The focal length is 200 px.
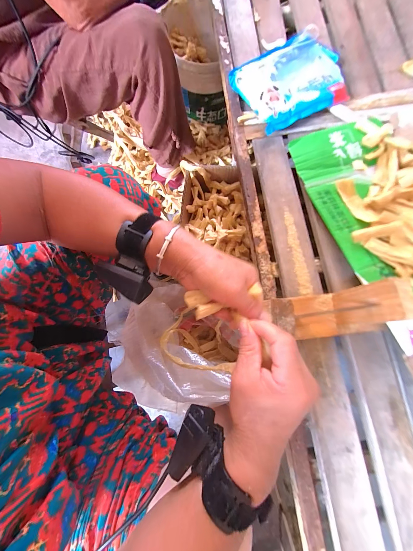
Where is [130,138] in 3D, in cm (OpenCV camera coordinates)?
(-27.6, -49.8, 72.4)

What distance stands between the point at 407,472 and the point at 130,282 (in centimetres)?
43.9

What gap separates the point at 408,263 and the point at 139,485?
478mm

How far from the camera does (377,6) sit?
426 millimetres

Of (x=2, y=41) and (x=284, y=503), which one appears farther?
(x=284, y=503)

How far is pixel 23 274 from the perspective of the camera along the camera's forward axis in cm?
29.1

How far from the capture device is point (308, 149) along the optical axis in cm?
36.6

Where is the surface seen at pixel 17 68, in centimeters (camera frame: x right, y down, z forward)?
(-38.3, -41.9, 40.3)

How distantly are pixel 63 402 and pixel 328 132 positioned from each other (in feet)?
2.02

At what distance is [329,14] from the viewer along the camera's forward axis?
43.3 cm

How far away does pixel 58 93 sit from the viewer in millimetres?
429

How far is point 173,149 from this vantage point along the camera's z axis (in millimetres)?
573

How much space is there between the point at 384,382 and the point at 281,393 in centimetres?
24.7

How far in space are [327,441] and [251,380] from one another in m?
0.21

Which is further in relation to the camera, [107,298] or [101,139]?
[101,139]

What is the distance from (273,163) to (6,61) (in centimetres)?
56.5

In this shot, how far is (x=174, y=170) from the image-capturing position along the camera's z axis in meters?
0.67

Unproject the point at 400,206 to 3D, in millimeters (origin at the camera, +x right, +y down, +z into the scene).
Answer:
(301, -107, 311)

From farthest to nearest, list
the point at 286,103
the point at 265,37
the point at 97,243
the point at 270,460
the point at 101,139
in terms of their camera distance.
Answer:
the point at 101,139
the point at 265,37
the point at 286,103
the point at 97,243
the point at 270,460

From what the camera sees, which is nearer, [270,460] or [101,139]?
[270,460]

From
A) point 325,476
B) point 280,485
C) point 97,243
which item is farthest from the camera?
point 280,485

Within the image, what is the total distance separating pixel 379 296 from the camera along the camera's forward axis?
21.6 cm

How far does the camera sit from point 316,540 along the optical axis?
0.26m
